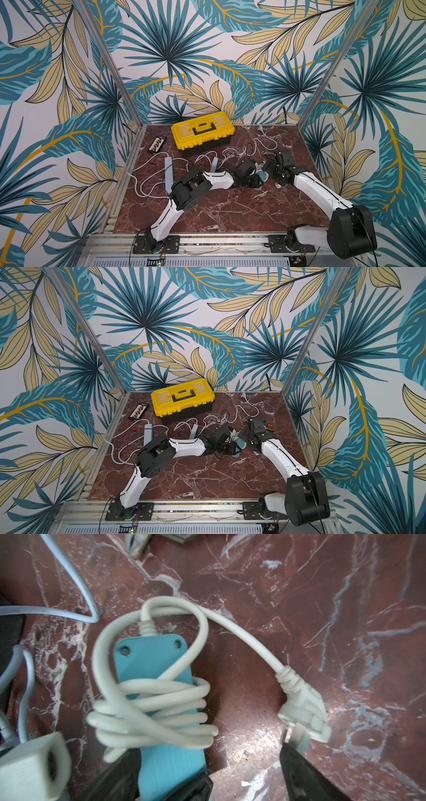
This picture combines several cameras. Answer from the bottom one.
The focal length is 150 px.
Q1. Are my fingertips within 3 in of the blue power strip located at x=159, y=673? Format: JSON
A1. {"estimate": true}

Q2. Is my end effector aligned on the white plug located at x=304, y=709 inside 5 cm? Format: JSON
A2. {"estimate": false}

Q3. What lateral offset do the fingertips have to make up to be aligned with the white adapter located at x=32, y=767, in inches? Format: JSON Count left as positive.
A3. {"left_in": 4.0}

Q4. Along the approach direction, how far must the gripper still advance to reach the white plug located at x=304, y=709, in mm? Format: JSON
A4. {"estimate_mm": 21}

